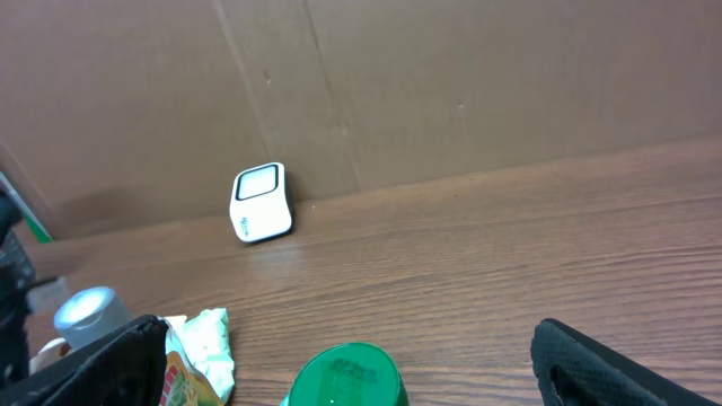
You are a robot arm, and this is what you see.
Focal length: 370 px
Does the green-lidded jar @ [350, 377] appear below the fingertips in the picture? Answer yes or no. Yes.
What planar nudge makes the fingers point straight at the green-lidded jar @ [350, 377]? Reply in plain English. To face the green-lidded jar @ [350, 377] head-on, the hand should translate 0.5 cm to the left and 10.8 cm down.
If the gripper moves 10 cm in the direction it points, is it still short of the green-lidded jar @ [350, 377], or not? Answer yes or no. no
